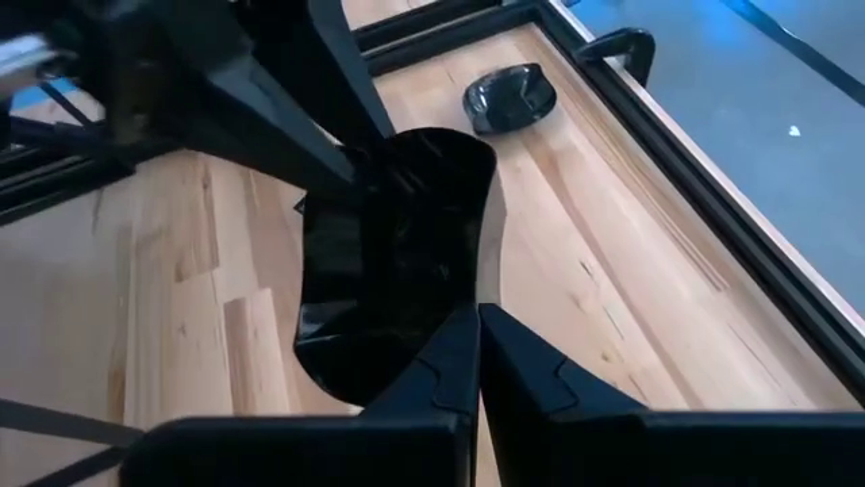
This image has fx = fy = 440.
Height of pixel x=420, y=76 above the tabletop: 0 cm
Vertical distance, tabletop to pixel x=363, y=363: 20 cm
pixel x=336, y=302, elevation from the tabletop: 20 cm
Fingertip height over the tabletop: 22 cm
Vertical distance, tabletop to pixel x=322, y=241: 21 cm
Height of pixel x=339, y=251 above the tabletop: 21 cm
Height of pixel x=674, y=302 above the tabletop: 0 cm
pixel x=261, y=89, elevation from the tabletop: 25 cm
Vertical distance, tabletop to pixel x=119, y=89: 27 cm
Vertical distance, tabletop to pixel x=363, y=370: 19 cm
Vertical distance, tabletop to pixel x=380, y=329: 20 cm
